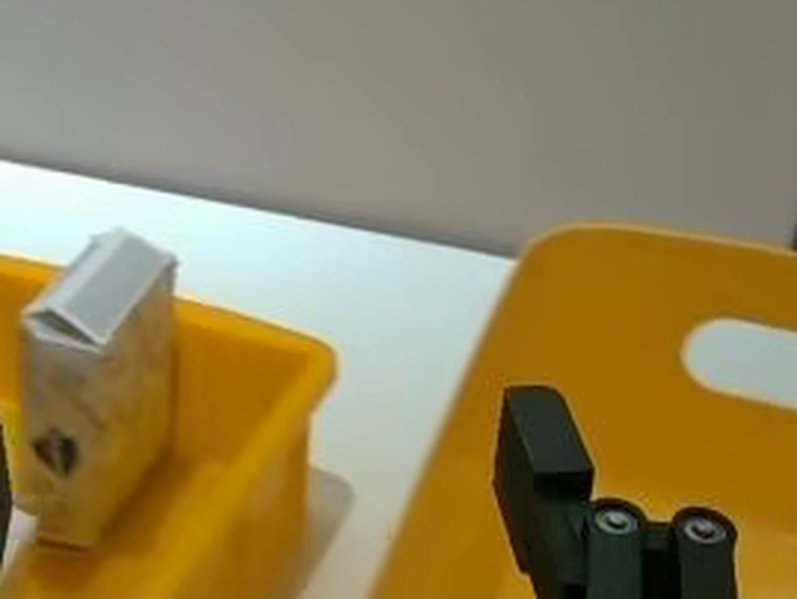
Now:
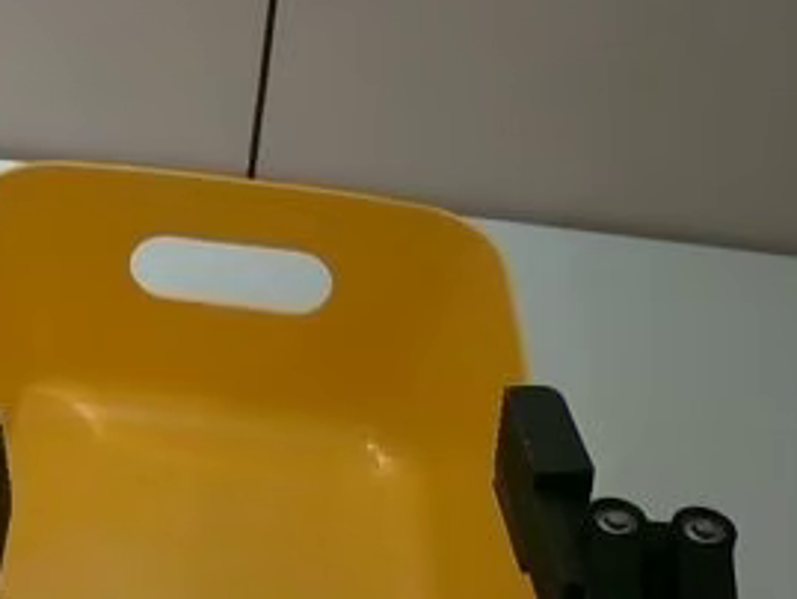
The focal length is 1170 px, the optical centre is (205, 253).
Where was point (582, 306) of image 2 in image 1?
out of view
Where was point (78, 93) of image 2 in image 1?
[595, 188]
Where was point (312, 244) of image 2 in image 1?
out of view
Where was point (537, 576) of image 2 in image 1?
on the gripper
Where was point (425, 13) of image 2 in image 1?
out of view
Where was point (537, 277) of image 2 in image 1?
out of view
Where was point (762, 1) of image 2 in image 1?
out of view
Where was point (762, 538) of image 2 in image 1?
out of view
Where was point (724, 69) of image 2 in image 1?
out of view
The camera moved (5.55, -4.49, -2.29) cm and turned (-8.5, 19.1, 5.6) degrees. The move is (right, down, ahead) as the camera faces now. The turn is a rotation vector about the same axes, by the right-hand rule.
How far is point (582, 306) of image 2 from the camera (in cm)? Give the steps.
Match in image 1: out of view, so can't triangulate
Estimated depth ≈ 61.0 cm
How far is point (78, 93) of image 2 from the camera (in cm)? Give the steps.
Match in image 1: (595, 188)
Lens distortion: small
Corrected for the turn = (595, 188) rotated by (8.5, -19.1, -5.6) degrees = (179, 0)
Parallax in x = 179 - 78 = 101 px
Pixels from centre = 179 - 205 = -26 px
Depth = (focal length * move right - pixels from centre * move ahead) / parallax = (1170 * 5.55 - (-26) * (-2.29)) / 101 = (6493.5 - 59.54) / 101 = 6433.96 / 101 = 63.7 cm
